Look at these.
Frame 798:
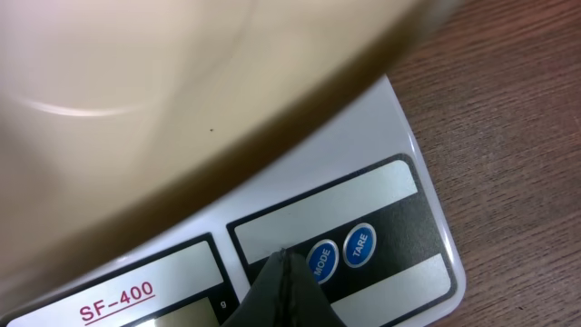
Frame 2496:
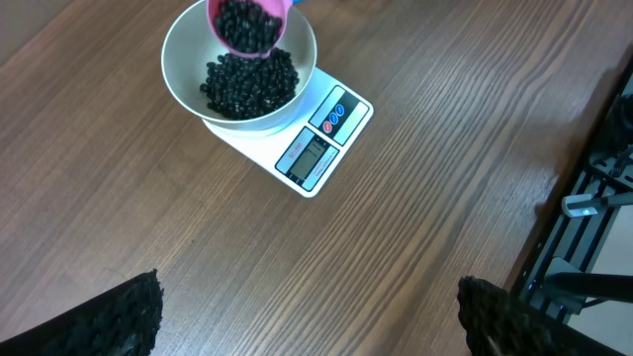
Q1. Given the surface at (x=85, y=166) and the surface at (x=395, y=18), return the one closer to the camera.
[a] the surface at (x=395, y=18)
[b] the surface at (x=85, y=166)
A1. [b] the surface at (x=85, y=166)

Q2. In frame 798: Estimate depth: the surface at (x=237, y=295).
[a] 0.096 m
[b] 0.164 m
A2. [a] 0.096 m

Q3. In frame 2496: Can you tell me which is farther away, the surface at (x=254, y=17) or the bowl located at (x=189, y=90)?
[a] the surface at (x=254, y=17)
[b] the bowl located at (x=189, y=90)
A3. [b] the bowl located at (x=189, y=90)

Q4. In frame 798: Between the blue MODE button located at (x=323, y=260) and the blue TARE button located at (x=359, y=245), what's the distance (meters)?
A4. 0.014 m

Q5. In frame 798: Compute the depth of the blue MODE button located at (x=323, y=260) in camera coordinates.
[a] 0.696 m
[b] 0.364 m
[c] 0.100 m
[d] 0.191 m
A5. [c] 0.100 m

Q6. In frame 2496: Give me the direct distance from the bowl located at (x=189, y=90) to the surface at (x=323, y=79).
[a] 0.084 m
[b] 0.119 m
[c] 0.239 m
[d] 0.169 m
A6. [d] 0.169 m

